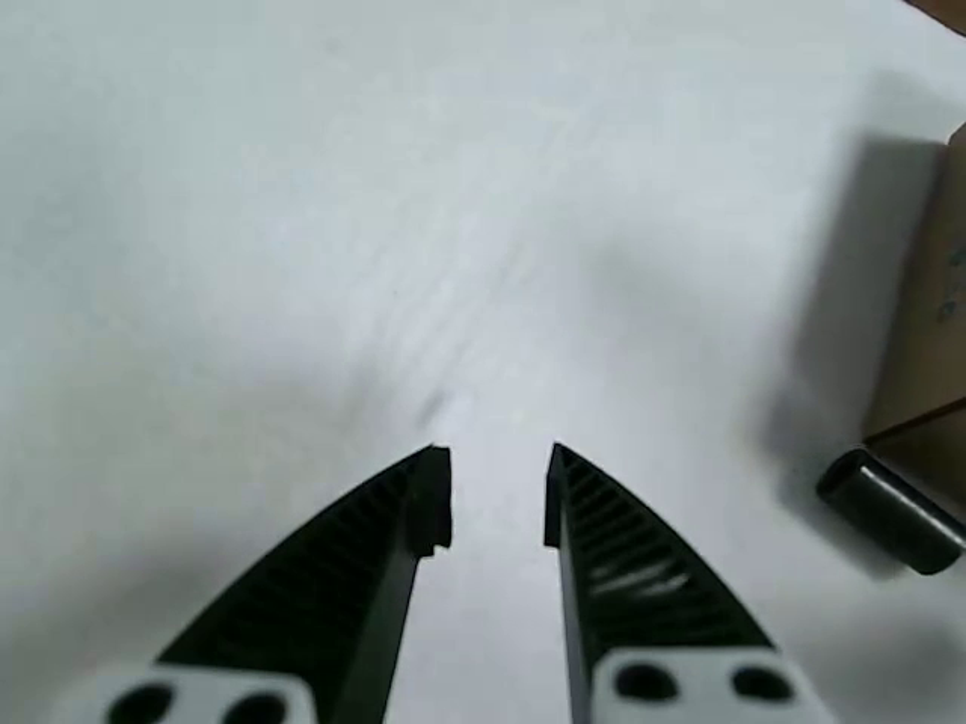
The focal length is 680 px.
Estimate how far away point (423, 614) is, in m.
0.160
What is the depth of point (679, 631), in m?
0.082
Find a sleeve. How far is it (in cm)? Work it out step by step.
Position in the image: (892, 515)
Opposite edges: (873, 541), (913, 488)
Size in the image = √((913 - 873)² + (541 - 488)²) = 66 px
Actual size ≈ 1.8 cm
Distance from the camera = focal length × actual size / size in the image = 680 × 1.8 / 66 = 18.5 cm
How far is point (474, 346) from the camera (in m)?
0.193
